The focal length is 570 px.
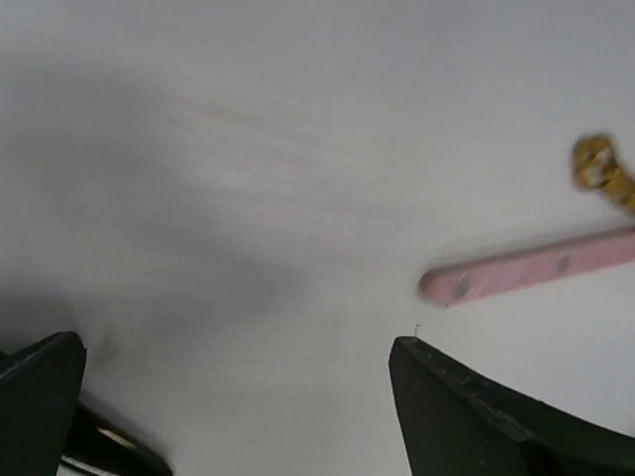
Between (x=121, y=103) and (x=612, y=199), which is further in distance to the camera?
(x=612, y=199)

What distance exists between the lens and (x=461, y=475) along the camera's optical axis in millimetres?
102

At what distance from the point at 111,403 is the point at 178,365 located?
0.021m

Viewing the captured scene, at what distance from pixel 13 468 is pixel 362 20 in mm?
135

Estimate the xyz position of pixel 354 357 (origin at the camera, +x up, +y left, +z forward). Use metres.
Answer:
(-0.039, -0.012, 0.186)

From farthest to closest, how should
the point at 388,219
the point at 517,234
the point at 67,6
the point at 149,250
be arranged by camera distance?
the point at 517,234 > the point at 388,219 > the point at 149,250 > the point at 67,6

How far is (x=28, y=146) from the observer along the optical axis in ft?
0.398

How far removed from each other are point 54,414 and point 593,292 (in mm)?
207

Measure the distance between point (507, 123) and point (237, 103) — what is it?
0.092 meters

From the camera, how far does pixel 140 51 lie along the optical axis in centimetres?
12.8

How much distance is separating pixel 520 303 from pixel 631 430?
0.127 m

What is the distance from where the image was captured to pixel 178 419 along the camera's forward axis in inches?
6.29

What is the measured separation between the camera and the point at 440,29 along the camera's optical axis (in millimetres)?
166

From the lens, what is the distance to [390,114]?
0.166 meters

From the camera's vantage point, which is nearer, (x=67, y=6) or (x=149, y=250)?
(x=67, y=6)

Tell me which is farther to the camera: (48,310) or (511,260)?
(511,260)

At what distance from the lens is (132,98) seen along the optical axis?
130 mm

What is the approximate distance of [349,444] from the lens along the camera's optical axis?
0.197 metres

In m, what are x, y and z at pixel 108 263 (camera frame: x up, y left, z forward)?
(-0.006, 0.052, 0.138)

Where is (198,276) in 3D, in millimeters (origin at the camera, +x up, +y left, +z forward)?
(-10, 32, 151)

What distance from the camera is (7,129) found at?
0.119m

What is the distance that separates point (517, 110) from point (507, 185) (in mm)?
24

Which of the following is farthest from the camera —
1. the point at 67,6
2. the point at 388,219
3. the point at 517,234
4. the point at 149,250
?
the point at 517,234
